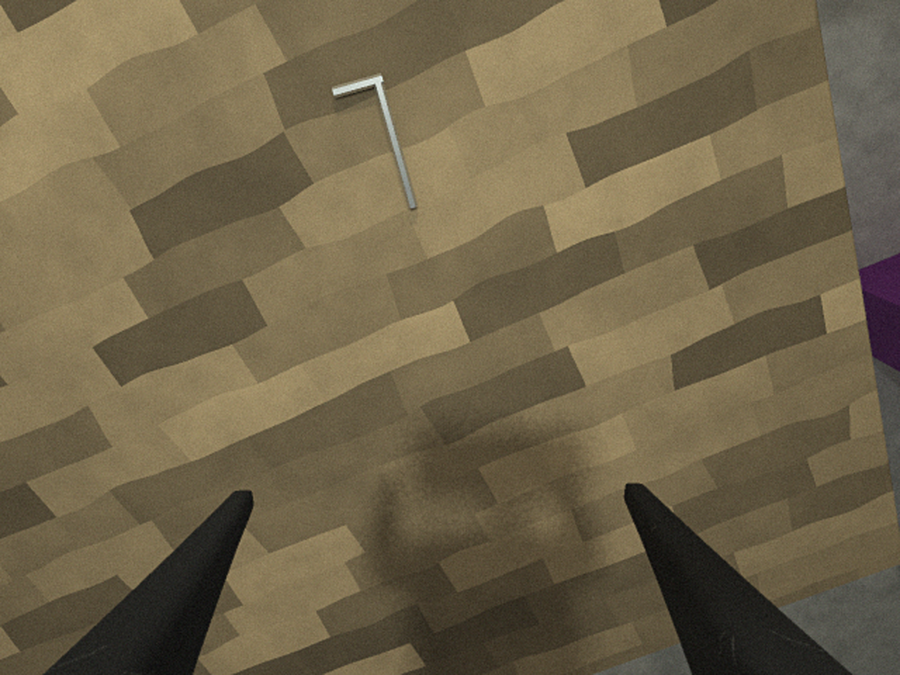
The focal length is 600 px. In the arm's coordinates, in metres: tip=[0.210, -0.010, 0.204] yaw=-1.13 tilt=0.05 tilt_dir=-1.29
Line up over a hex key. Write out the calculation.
Hex key: pixel (388, 124)
Spot straight below the gripper: (416, 224)
Error right in the image ≈ -0.014 m
Error up in the image ≈ 0.055 m
Image right, in the arm's axes = (cos(yaw), sin(yaw)) = (cos(-1.13), sin(-1.13)) = (0.427, -0.904)
Image up, in the arm's axes = (-sin(yaw), cos(yaw)) = (0.904, 0.427)
Move = error right * image right + error up * image up = -0.014 * (0.427, -0.904) + 0.055 * (0.904, 0.427) = (0.044, 0.036) m
New position = tip + move = (0.210, -0.010) + (0.044, 0.036) = (0.254, 0.026) m
Length of the move = sqrt(0.044^2 + 0.036^2) = 0.057 m
Lined up before the move (within 0.02 m)? 0.057 >= 0.02, so no
